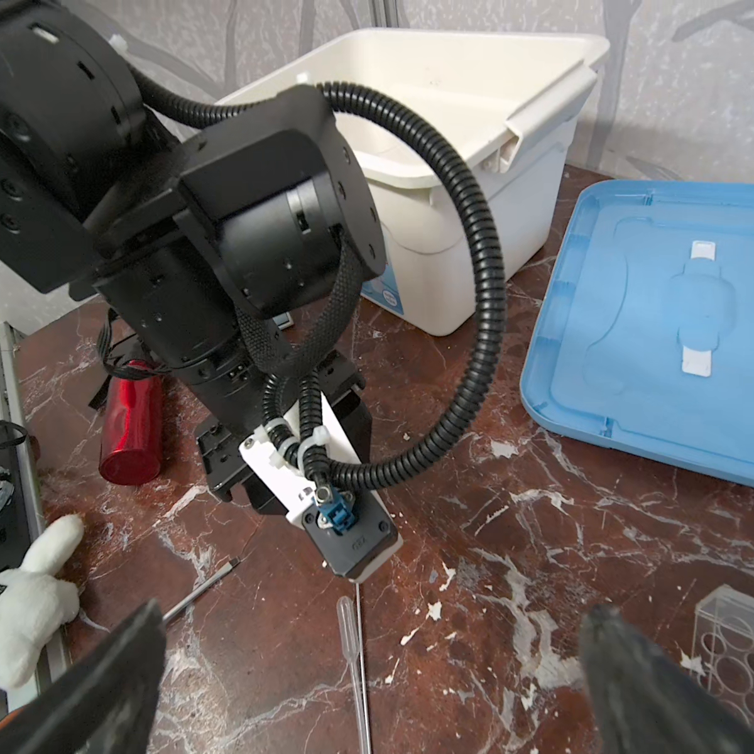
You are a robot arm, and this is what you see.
[request] Fingertips: closer than 0.7 meters to the Lid near (x=724, y=349)?
a. No
b. Yes
[reply] b
